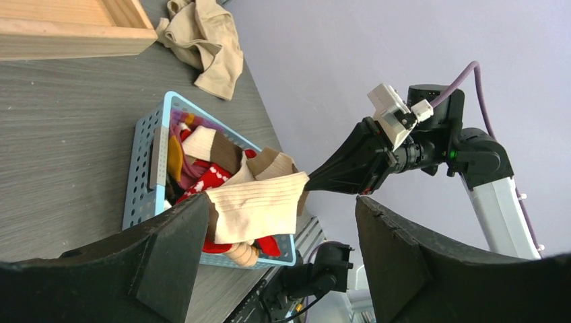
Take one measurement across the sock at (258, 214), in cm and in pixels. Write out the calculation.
Actual size ≈ 7.1 cm
Opposite edges: (253, 182), (262, 236)
Size in pixels = √((262 − 253)² + (236 − 182)²) = 55 px
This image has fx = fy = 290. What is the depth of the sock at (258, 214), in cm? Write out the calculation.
Distance from the camera = focal length × actual size ÷ size in pixels = 290 × 7.1 ÷ 55 = 37.4 cm
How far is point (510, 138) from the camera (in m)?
0.678
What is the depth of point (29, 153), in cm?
29.2
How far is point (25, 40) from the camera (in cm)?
29.0
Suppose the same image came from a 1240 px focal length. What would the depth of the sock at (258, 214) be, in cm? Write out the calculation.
Distance from the camera = focal length × actual size ÷ size in pixels = 1240 × 7.1 ÷ 55 = 160.1 cm
